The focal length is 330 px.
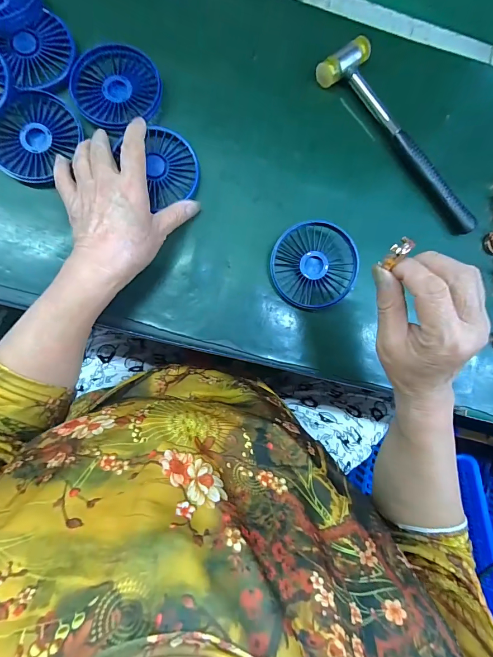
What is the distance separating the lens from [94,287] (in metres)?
0.265

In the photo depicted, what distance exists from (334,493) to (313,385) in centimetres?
37.2

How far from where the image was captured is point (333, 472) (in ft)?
0.895

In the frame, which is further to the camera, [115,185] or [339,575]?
[115,185]

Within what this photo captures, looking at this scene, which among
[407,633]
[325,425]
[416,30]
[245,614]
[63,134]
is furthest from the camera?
[325,425]

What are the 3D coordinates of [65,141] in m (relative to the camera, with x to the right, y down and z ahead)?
(-0.180, -0.186, 0.333)

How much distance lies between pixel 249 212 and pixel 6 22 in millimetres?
289

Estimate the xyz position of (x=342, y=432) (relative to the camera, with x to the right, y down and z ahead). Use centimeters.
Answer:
(15.8, 17.0, 55.0)

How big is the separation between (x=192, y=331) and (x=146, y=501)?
7.06 inches

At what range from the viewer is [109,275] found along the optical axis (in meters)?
0.269

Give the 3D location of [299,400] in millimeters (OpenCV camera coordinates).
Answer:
(93, 127, 589)

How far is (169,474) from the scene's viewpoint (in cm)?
21.5

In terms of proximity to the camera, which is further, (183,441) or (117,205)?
(117,205)

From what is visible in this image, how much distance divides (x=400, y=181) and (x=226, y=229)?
196mm

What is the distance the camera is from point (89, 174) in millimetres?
294

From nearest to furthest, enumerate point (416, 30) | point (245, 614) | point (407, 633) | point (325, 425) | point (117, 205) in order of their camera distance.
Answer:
point (245, 614) → point (407, 633) → point (117, 205) → point (416, 30) → point (325, 425)

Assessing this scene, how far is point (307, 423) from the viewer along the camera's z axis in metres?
0.548

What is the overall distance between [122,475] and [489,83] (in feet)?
1.839

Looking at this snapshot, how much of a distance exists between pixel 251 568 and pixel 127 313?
245 mm

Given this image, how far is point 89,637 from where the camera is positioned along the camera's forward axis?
0.454 feet

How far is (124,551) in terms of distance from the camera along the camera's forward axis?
0.168 m

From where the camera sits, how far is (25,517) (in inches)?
7.09

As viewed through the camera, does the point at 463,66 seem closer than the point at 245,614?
No
